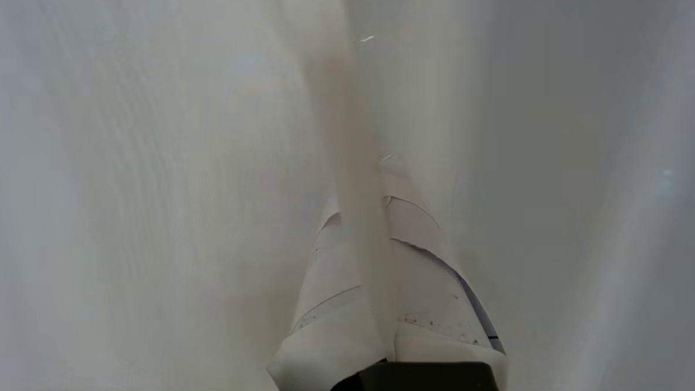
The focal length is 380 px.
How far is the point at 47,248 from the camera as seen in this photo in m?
0.38

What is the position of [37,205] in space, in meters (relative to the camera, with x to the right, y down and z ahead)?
(-0.307, 0.010, 0.365)

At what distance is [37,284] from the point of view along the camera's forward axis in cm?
39.0

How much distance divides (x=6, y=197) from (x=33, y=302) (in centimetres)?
11.8

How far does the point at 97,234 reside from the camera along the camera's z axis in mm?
378

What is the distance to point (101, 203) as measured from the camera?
0.37 m

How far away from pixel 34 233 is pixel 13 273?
0.06m

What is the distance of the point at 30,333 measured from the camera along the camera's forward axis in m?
0.40

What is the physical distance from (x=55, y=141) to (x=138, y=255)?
5.19 inches

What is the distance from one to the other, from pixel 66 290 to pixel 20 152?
0.491 ft

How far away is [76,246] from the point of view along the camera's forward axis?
381mm

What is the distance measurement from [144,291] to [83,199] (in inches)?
4.37

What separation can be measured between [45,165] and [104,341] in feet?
0.65

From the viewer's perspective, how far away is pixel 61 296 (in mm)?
395

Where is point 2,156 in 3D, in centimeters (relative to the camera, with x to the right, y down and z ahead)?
(-32.7, -3.7, 34.9)

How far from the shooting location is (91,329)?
1.323 ft

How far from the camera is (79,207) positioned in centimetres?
36.9

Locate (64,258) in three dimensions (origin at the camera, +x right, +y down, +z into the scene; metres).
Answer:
(-0.295, 0.065, 0.384)
